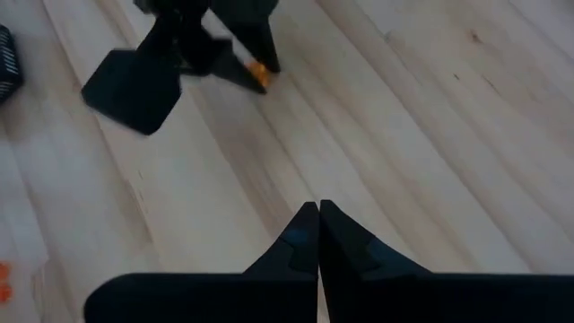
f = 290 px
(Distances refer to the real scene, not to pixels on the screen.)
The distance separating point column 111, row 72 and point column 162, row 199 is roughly 0.163 m.
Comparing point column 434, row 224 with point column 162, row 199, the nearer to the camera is point column 434, row 224.
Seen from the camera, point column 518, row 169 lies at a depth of 0.193 m.
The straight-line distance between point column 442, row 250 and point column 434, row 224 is 0.018 m.
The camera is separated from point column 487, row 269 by 0.194 m.
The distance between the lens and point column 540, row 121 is 0.191 m.
